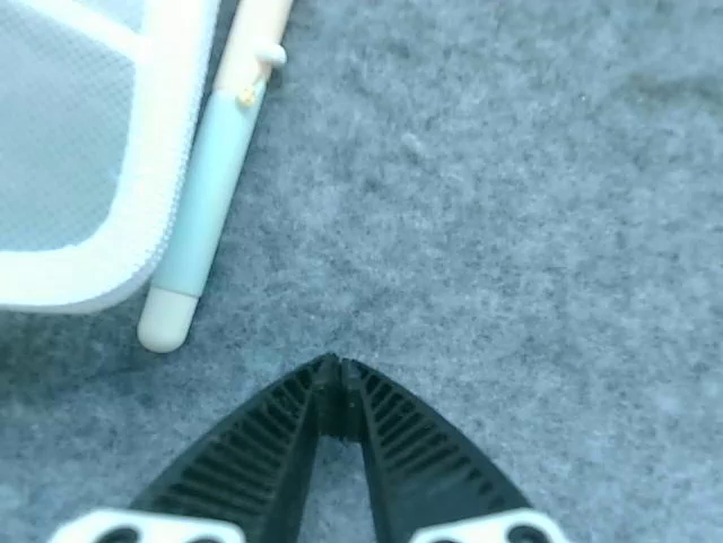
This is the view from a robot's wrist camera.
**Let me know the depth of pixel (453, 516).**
77 mm.

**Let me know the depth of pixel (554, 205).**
128 mm.

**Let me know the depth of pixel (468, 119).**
131 mm.

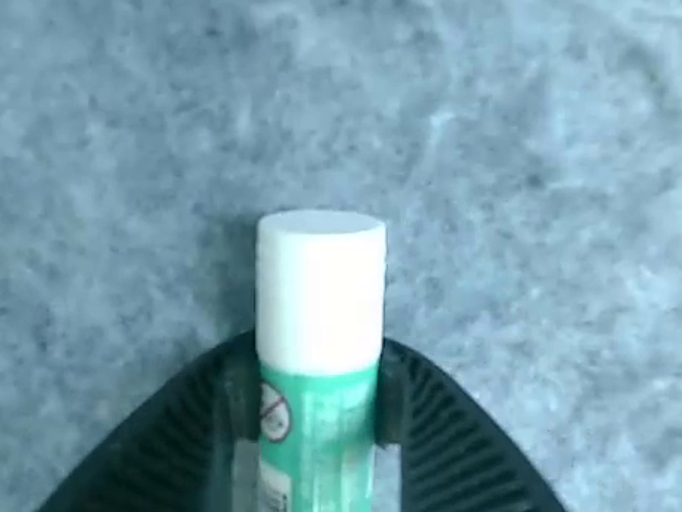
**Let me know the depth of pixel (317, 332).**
102 mm.

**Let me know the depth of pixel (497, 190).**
111 mm.

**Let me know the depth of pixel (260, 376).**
110 mm.

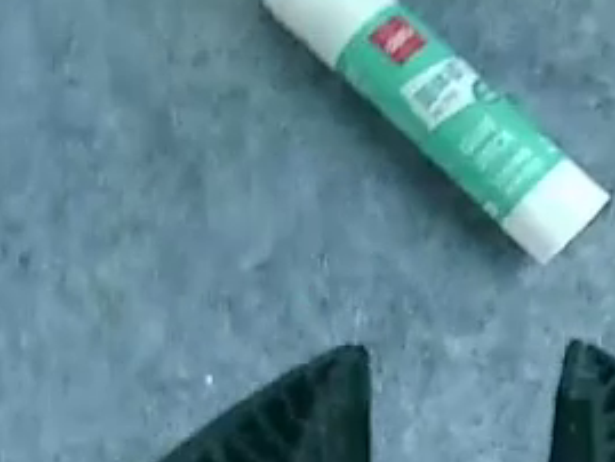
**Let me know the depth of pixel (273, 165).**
219 mm.

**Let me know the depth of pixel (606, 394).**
116 mm.

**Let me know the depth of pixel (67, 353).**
218 mm.

